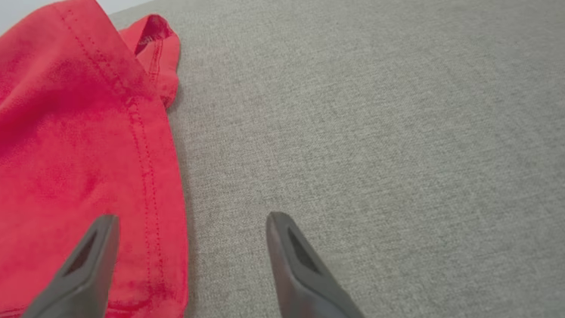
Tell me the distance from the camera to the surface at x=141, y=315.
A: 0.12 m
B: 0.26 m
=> A
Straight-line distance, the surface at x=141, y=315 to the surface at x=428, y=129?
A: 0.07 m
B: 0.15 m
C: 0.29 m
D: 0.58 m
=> B
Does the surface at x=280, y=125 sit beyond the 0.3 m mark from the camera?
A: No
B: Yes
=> A
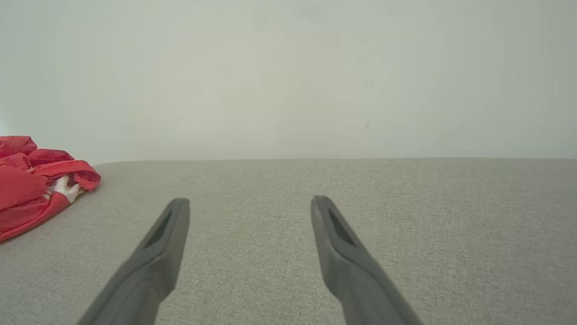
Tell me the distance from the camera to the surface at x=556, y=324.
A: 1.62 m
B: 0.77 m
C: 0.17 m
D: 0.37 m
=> C
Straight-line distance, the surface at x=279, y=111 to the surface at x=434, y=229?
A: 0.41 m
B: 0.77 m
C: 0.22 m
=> A
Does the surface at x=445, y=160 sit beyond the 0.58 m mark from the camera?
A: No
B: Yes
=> A
